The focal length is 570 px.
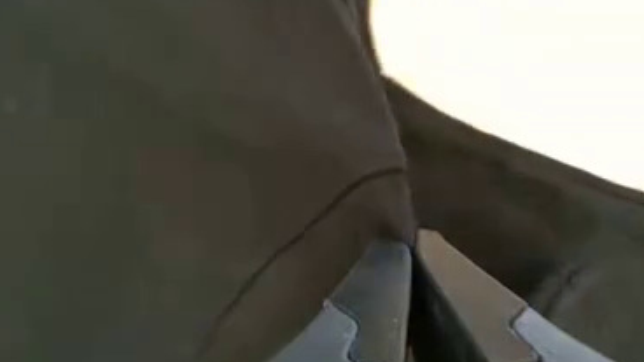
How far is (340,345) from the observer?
2.50 inches

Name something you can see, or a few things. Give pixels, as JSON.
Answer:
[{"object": "black cloth", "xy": [375, 217]}]

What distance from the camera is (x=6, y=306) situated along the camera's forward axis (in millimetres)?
161

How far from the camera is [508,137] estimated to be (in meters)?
0.185

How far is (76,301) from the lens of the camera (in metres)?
0.161

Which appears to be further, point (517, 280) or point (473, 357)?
point (517, 280)

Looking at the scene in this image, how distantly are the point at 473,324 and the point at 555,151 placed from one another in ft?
0.442

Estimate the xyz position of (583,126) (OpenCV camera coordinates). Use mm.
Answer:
(87, -18, 185)

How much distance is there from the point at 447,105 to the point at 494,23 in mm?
31

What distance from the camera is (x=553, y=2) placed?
0.181 metres

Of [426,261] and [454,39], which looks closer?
[426,261]

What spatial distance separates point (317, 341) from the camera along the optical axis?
6.5 centimetres

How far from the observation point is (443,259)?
0.088 metres

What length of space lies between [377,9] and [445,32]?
0.077ft

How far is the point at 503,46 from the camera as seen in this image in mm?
182

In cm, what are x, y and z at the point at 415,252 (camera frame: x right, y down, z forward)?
(1.5, 1.2, 9.2)

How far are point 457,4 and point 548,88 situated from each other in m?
0.041

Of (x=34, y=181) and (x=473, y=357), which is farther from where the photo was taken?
(x=34, y=181)
